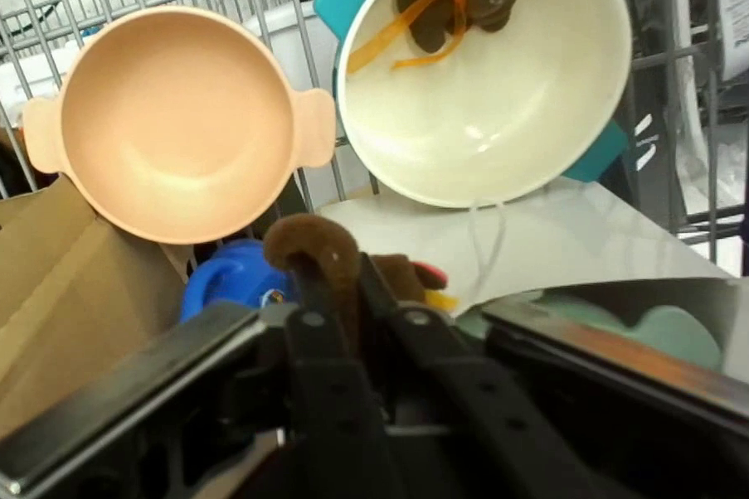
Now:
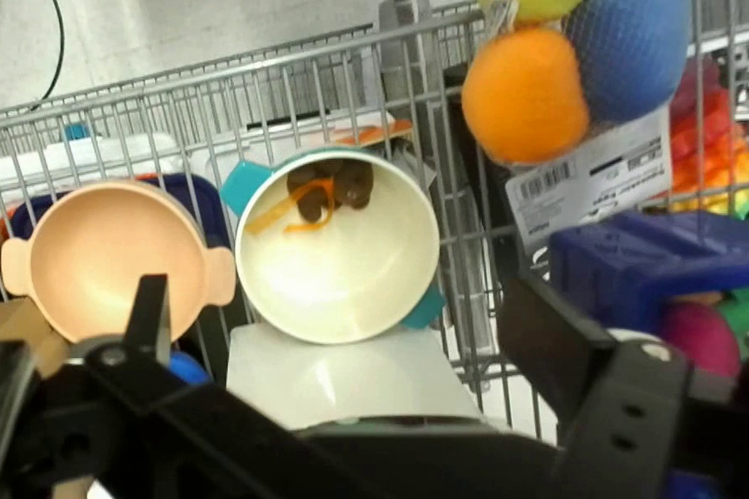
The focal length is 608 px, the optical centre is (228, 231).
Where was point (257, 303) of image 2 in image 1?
[366, 162]
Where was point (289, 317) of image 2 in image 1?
[406, 179]
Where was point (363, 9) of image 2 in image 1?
out of view
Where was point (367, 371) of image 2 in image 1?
[522, 239]
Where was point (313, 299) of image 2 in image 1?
[433, 158]
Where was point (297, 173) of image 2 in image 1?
out of view
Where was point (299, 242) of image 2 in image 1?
[410, 84]
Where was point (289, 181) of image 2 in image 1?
out of view
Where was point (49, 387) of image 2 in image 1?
on the gripper
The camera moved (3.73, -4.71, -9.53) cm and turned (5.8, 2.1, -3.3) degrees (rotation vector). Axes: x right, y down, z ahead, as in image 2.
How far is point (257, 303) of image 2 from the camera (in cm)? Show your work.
Same point in image 1: (366, 162)
Lens distortion: small
Without the rotation = (366, 162) rotated by (-5.8, -2.1, 3.3) degrees = (344, 231)
Disparity in x = 344 − 257 = 87 px
Pixels from centre = 344 − 228 = 116 px
Depth = (focal length × move right − pixels from centre × move ahead) / disparity = (608 × 3.73 − 116 × (-9.53)) / 87 = (2267.84 − (-1105.48)) / 87 = 3373.32 / 87 = 38.8 cm
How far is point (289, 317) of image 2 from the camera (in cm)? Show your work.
Same point in image 1: (406, 179)
Lens distortion: small
Without the rotation = (406, 179) rotated by (-5.8, -2.1, 3.3) degrees = (383, 250)
Disparity in x = 383 − 289 = 94 px
Pixels from centre = 383 − 228 = 155 px
Depth = (focal length × move right − pixels from centre × move ahead) / disparity = (608 × 3.73 − 155 × (-9.53)) / 94 = (2267.84 − (-1477.15)) / 94 = 3744.99 / 94 = 39.8 cm
